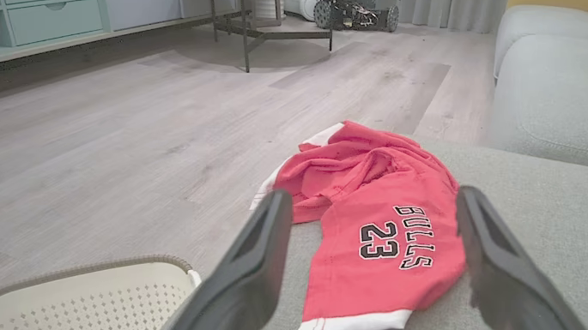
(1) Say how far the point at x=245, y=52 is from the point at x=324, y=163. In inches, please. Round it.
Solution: The Euclidean distance from the point at x=245, y=52 to the point at x=324, y=163 measures 72 inches.
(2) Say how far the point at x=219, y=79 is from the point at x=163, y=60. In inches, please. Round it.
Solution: The Euclidean distance from the point at x=219, y=79 to the point at x=163, y=60 measures 18 inches.
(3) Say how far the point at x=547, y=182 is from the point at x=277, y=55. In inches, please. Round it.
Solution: The Euclidean distance from the point at x=547, y=182 to the point at x=277, y=55 measures 86 inches.
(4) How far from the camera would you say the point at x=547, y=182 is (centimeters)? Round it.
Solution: The point at x=547, y=182 has a depth from the camera of 45 centimeters.
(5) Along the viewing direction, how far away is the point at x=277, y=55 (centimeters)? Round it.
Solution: Seen from the camera, the point at x=277, y=55 lies at a depth of 250 centimeters.
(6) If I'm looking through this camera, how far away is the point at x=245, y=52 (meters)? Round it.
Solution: The estimated depth of the point at x=245, y=52 from the camera is 2.15 meters.
